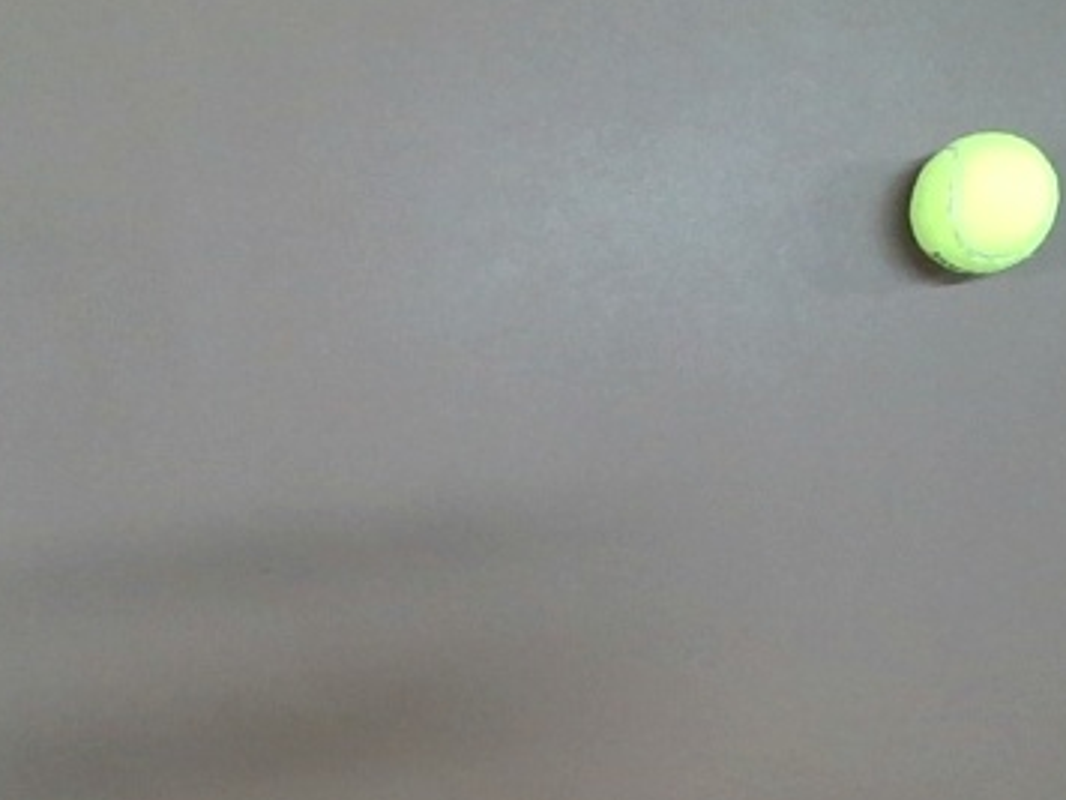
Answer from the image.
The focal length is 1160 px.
Width of the yellow-green ball at column 986, row 190 please. A rough figure will do. Spell it out. -> Six centimetres
Looking at this photo, what's the depth of the yellow-green ball at column 986, row 190? A rough figure will do. Spell it out. -> Fifty-four centimetres
